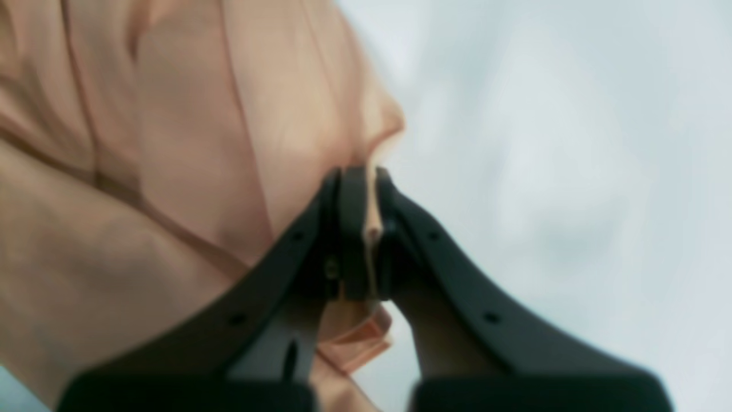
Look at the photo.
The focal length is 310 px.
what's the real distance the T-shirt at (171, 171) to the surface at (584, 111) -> roughly 21.9 cm
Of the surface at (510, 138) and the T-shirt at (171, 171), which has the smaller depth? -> the T-shirt at (171, 171)
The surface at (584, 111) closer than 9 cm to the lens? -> nope
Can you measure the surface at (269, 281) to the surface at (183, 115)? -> roughly 10.5 cm
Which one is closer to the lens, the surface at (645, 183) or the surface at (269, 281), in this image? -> the surface at (269, 281)
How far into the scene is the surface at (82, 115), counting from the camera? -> roughly 13.7 cm
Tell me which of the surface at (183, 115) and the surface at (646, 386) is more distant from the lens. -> the surface at (183, 115)
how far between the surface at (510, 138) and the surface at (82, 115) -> roughly 21.3 cm
